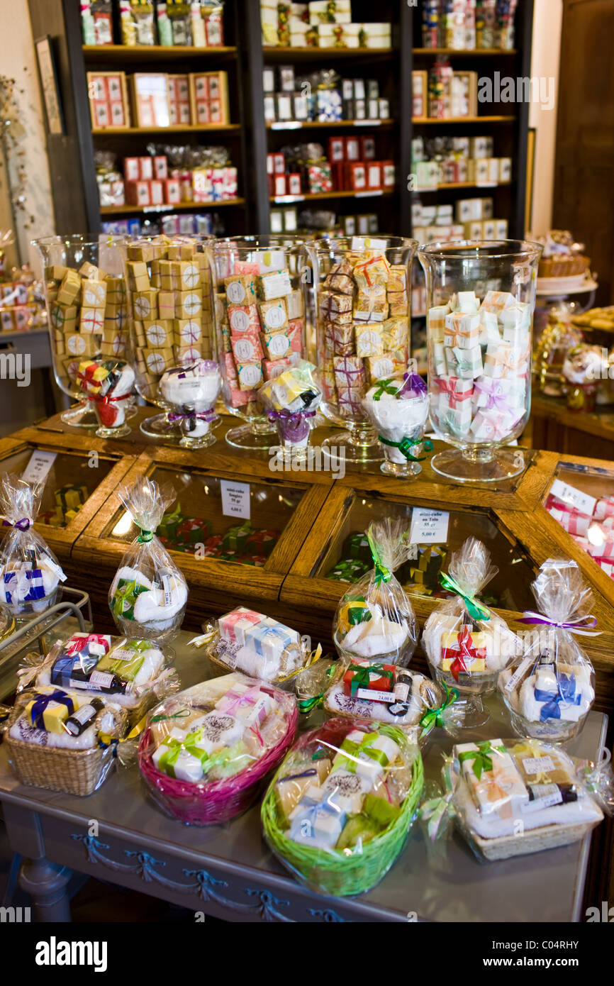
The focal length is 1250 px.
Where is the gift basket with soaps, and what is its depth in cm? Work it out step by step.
Pixel: (344, 806)
Endpoints: (305, 882), (383, 725)
Size in the image = sqrt((383 - 305)^2 + (882 - 725)^2) = 175 px
True size: about 19.4 cm
Depth = focal length * true size / size in the image = 1250 * 19.4 / 175 = 138.6 cm
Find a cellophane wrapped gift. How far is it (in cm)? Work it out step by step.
Pixel: (552, 657)
Endpoints: (542, 738), (566, 561)
Size in the image = sqrt((566 - 542)^2 + (738 - 561)^2) = 179 px
True size: about 21.6 cm
Depth = focal length * true size / size in the image = 1250 * 21.6 / 179 = 150.8 cm
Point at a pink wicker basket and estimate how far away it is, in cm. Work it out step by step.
Pixel: (224, 789)
Endpoints: (161, 806), (295, 733)
Size in the image = sqrt((295 - 161)^2 + (806 - 733)^2) = 153 px
True size: about 17.4 cm
Depth = focal length * true size / size in the image = 1250 * 17.4 / 153 = 142.2 cm
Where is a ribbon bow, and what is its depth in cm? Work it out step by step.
Pixel: (564, 623)
Endpoints: (522, 616), (600, 630)
Size in the image = sqrt((600 - 522)^2 + (630 - 616)^2) = 79 px
True size: about 9.8 cm
Depth = focal length * true size / size in the image = 1250 * 9.8 / 79 = 155.1 cm
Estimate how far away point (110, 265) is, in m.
2.14
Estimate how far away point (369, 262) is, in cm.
181.0
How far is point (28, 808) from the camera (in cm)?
149.6
